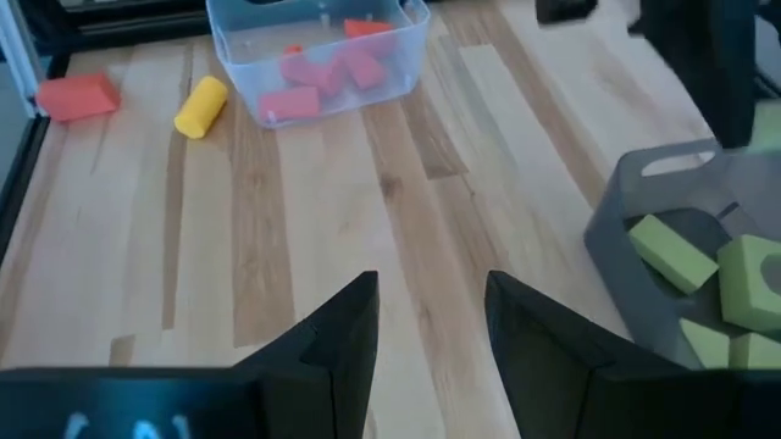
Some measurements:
Q: Cutting a strip off one side of this photo to lose the small green block at 754,354 but keep the yellow cylinder at 201,107, which side should I cut, left or right?
(a) left
(b) right
A: b
Q: Is `depth(the small green block at 754,354) - depth(the yellow cylinder at 201,107)` negative or positive?
(a) negative
(b) positive
A: a
Q: If the image were mistakenly rotated 180 degrees, which side of centre would the small green block at 754,354 land on, left or right?
(a) right
(b) left
A: b
Q: Suppose the yellow cylinder at 201,107 and the light green block at 671,255 swapped spots. In the image, which side of the yellow cylinder at 201,107 would the light green block at 671,255 then be on: right or left?
(a) right
(b) left
A: b
Q: If a banner gradually covered the image from the bottom up, which of the small green block at 754,354 or the light green block at 671,255 would be hidden first?
(a) the light green block
(b) the small green block
A: b
Q: If the photo were rotated 90 degrees clockwise, which would be further right: the light green block at 671,255 or the small green block at 754,354?
(a) the small green block
(b) the light green block
A: b
